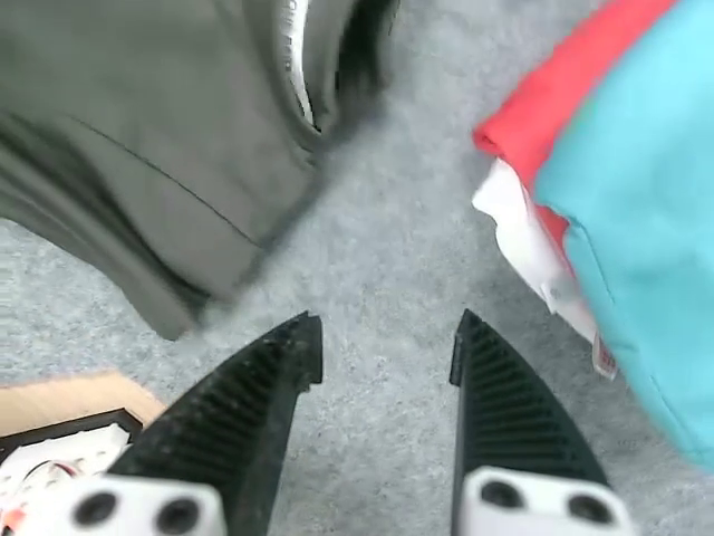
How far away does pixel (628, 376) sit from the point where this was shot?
about 197 millimeters
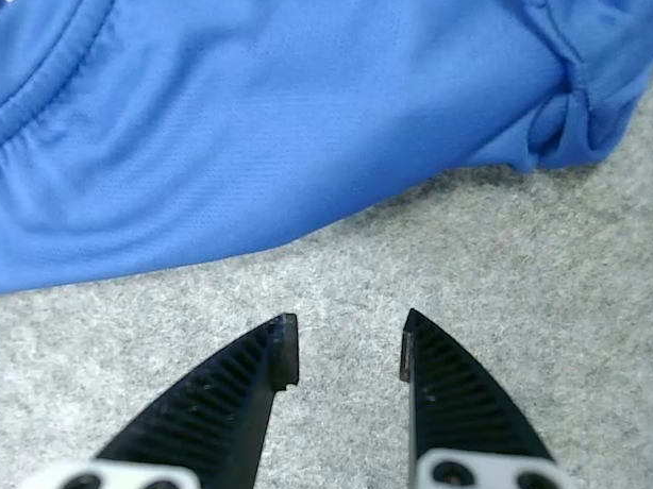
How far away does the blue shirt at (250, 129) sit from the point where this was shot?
about 125 millimeters
